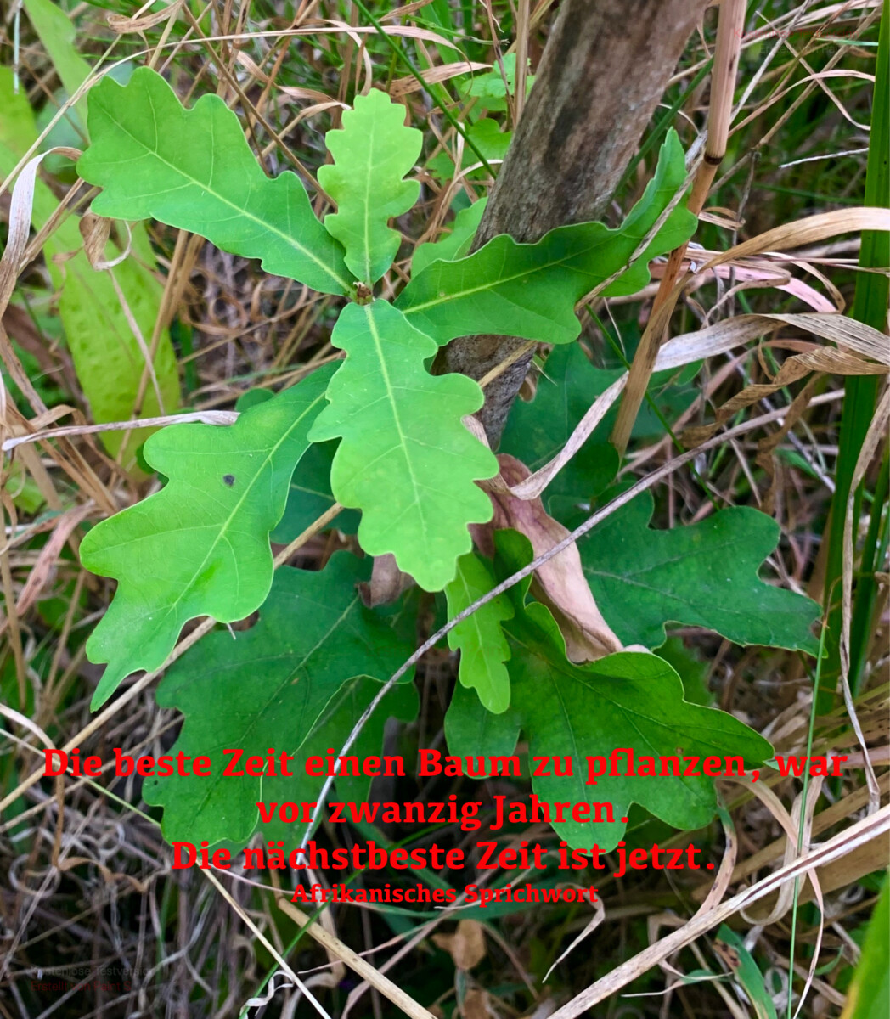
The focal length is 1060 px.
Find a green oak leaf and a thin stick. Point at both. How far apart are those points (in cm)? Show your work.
Green oak leaf: at (197, 532), depth ≈ 28.1 cm
Thin stick: at (528, 571), depth ≈ 30.7 cm
Difference in the image plane ≈ 9.1 cm
Depth difference = 30.7 − 28.1 = 2.6 cm
Total distance = √(difference in the image plane² + depth difference²) = √(9.1² + 2.6²) = 9.5 cm
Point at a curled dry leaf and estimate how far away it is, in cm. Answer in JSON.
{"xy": [555, 570], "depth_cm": 32.1}
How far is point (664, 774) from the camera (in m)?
0.328
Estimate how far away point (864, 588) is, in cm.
37.2
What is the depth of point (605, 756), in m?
0.331
